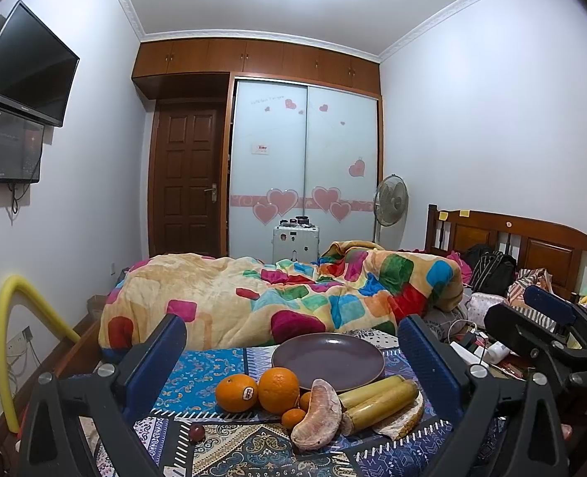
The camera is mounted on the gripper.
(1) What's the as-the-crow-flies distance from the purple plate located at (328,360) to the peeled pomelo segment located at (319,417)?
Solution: 177 mm
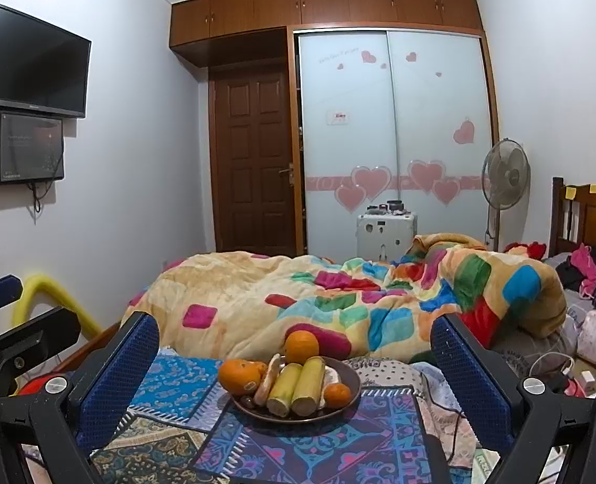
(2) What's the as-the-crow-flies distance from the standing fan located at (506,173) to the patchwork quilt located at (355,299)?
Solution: 1370 mm
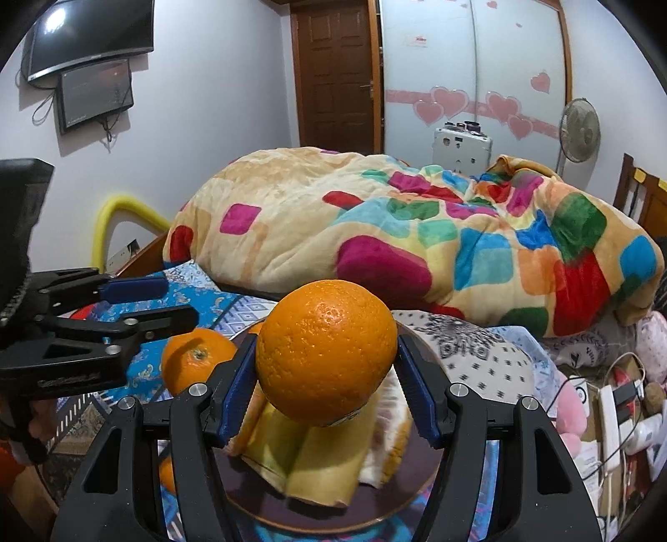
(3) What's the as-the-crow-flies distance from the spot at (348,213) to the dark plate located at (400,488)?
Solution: 421 mm
